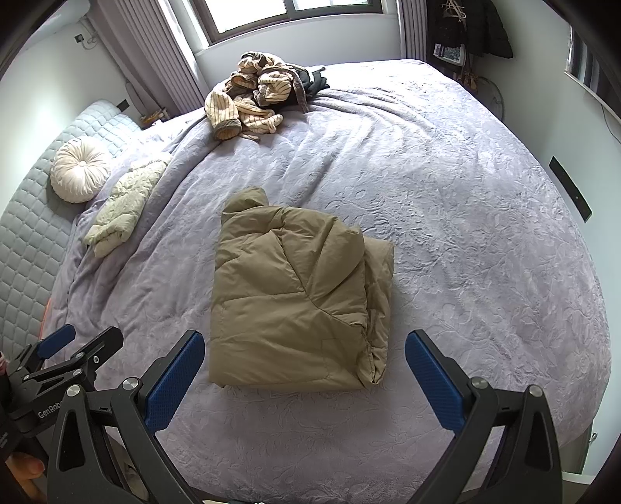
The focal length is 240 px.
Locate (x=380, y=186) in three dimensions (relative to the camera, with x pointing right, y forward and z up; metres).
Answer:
(0.173, 0.525, 0.185)

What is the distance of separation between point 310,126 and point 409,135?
32.0cm

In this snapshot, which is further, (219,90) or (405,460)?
(219,90)

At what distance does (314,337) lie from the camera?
0.32 m

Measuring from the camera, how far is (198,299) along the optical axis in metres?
0.51

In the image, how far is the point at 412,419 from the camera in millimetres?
298

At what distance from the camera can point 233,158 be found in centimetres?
73.9

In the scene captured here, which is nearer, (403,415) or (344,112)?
(403,415)

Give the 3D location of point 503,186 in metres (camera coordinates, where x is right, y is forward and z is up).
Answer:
(0.496, 0.438, 0.202)

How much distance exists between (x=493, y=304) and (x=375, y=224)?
290 millimetres

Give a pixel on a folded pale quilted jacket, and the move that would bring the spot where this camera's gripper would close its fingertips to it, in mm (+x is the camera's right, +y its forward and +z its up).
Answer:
(124, 202), offset (-618, 510, 255)

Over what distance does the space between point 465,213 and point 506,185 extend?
0.603 feet

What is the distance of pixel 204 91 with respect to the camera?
1.36 m

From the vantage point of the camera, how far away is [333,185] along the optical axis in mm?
563

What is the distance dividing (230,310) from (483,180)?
0.63 m

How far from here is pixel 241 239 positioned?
411 millimetres

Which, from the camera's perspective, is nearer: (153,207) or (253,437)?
(253,437)

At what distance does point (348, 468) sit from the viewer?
0.915 feet

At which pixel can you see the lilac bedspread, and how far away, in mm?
(458, 240), 419 mm

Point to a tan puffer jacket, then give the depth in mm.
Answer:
(295, 302), 334 mm
